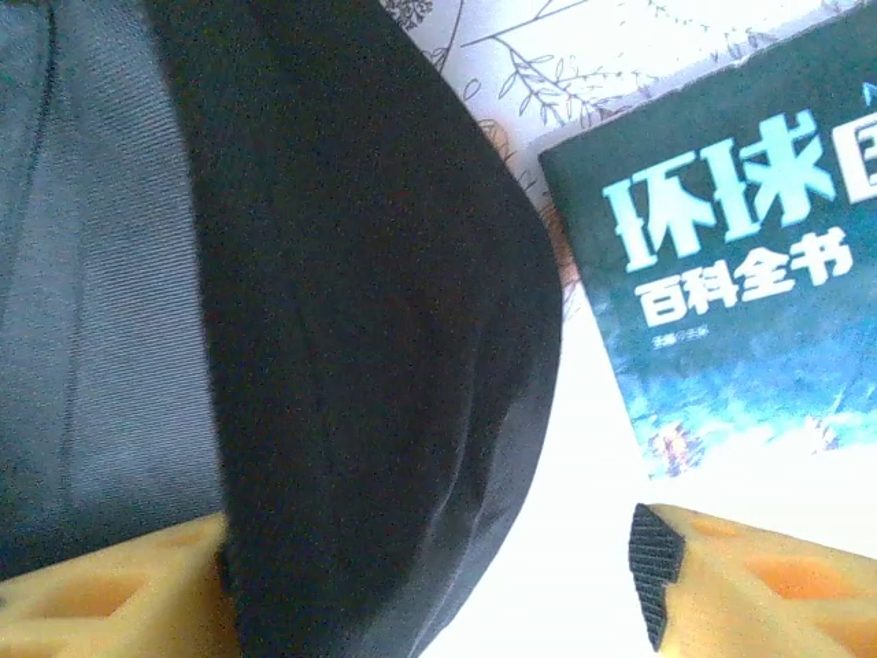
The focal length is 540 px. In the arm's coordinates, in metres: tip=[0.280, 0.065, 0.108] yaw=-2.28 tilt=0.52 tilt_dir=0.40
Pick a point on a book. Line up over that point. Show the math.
Book: at (717, 209)
Spot straight below the gripper: (578, 380)
Offset right in the picture: about 0.037 m
Offset up in the picture: about 0.055 m
Picture right, in the arm's axes = (cos(yaw), sin(yaw)) = (cos(-2.28), sin(-2.28)) = (-0.651, -0.759)
Picture up, in the arm's axes = (-sin(yaw), cos(yaw)) = (0.759, -0.651)
Move = offset right * picture right + offset up * picture up = 0.037 * (-0.651, -0.759) + 0.055 * (0.759, -0.651) = (0.018, -0.064) m
Target = tip + move = (0.280, 0.065) + (0.018, -0.064) = (0.298, 0.001) m
Distance to move = sqrt(0.018^2 + (-0.064)^2) = 0.066 m
Lined up before moving (within 0.02 m)? 0.066 >= 0.02, so no
